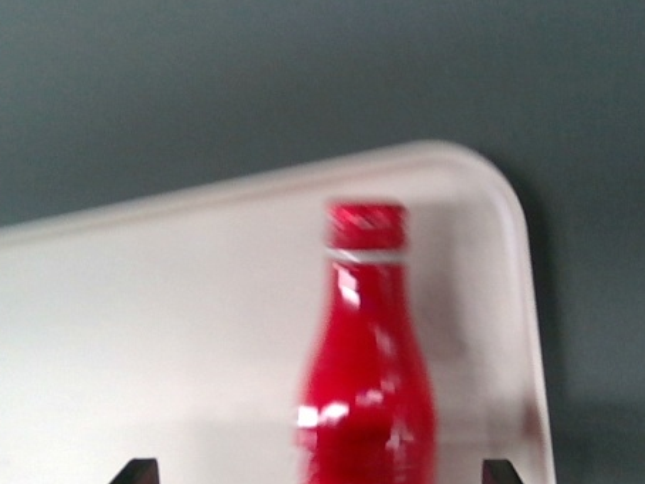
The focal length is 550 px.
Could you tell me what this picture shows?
A slightly blurry close view shows a shiny red bottle with a red cap on a pale tray, with dark gripper tips at the bottom edge.

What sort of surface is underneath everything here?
A plain dark grey surface

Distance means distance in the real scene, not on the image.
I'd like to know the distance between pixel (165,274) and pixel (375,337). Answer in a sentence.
It's about 0.127 m.

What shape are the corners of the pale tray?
The corner that can be seen is smoothly rounded.

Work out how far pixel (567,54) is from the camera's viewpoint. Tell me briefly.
Somewhere near 0.210 m.

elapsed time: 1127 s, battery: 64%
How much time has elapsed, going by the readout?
The elapsed time is 1127 s.

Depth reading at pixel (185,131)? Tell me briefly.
0.275 m, roughly.

